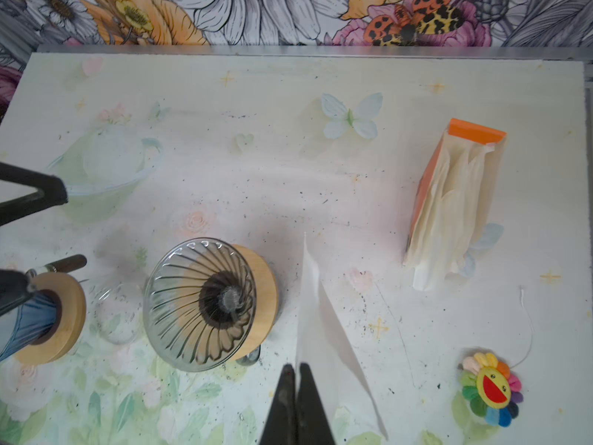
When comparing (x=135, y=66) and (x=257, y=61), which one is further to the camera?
(x=135, y=66)

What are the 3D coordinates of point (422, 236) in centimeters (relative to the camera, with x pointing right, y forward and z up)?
(14.8, 29.3, -1.7)

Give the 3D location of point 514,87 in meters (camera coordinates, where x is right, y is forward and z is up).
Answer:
(0.338, 0.399, 0.195)

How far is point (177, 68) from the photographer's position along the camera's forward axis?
525 millimetres

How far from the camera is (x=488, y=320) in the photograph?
32.3 centimetres

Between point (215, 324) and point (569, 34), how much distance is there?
0.656 m

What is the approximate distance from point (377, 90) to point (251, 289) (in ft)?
1.265

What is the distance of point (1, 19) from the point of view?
1.928 feet

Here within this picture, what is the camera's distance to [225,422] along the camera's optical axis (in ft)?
1.112

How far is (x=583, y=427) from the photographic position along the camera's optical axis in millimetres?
280

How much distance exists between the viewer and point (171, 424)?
35.0 cm

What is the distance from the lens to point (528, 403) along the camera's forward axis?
0.293 metres

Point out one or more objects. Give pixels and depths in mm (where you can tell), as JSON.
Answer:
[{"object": "orange filter box", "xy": [455, 200], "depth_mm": 266}, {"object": "dripper", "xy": [202, 303], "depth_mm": 276}, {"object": "coffee filter", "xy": [316, 327]}]

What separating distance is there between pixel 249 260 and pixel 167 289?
0.087 m

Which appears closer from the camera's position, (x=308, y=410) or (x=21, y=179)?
(x=308, y=410)

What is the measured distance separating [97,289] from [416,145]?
0.578 metres

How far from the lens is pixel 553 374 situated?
29.7cm

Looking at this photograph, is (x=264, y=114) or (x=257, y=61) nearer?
(x=264, y=114)
